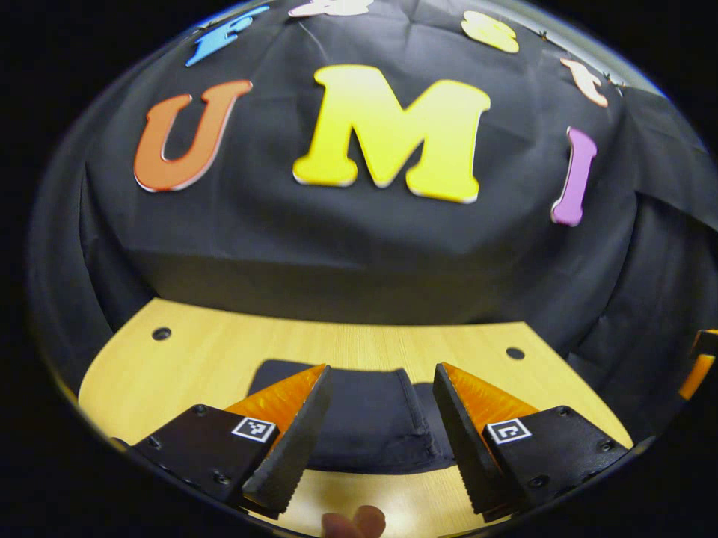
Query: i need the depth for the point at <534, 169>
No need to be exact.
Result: The point at <534, 169> sits about 37 cm away.
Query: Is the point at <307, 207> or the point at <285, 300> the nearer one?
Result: The point at <307, 207>, by the look of it.
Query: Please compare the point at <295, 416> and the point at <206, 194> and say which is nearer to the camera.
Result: the point at <295, 416>
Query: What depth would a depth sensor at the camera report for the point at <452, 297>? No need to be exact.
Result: The depth is 51 cm.
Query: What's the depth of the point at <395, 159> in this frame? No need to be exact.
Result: Maybe 38 cm.
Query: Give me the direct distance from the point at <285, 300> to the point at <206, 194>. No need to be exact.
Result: That's roughly 30 cm.
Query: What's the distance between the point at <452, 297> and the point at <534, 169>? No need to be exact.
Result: Just about 38 cm.
